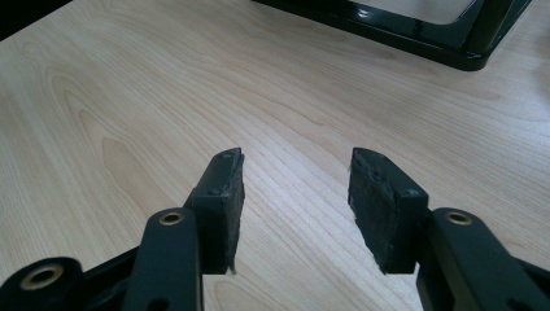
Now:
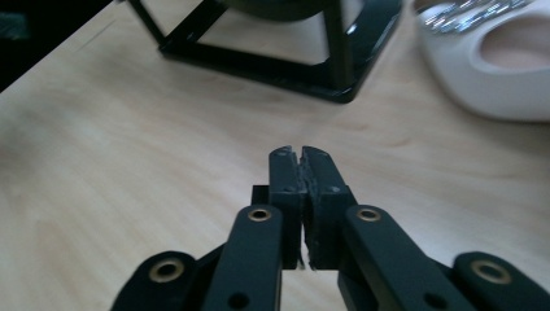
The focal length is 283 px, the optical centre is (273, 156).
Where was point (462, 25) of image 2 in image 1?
out of view
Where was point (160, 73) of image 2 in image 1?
[244, 12]
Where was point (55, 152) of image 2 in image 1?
[122, 73]
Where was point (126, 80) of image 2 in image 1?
[204, 14]
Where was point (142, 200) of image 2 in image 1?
[228, 133]
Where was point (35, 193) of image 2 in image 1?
[100, 110]
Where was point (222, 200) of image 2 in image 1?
[327, 146]
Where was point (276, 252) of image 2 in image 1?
on the gripper
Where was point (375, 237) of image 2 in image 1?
on the gripper
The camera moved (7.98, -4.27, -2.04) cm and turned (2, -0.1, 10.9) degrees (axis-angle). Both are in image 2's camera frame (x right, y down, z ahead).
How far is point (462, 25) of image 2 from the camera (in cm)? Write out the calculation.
Same point in image 1: out of view, so can't triangulate
Estimated depth ≈ 19.4 cm
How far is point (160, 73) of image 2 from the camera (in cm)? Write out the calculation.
Same point in image 1: (244, 12)
Lens distortion: small
With the camera's turn undone = (244, 12) rotated by (-2, 0.1, -10.9) degrees = (220, 32)
Disparity in x = 220 - 160 = 60 px
Pixels from centre = 220 - 273 = -53 px
Depth = (focal length · move right - pixels from centre · move ahead) / disparity = (283 · 7.98 - (-53) · (-2.04)) / 60 = (2258.34 - 108.12) / 60 = 2150.22 / 60 = 35.8 cm
